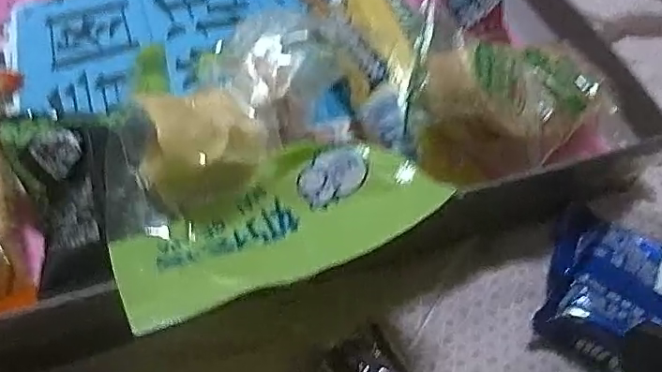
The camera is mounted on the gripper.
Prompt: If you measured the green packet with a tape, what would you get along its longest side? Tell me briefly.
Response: At full length, the green packet measures close to 3.1 inches.

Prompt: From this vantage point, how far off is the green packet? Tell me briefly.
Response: From the lens, the green packet is about 5.6 inches away.

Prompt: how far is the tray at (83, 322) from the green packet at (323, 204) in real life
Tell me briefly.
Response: The distance of the green packet at (323, 204) from the tray at (83, 322) is about 2.6 inches.

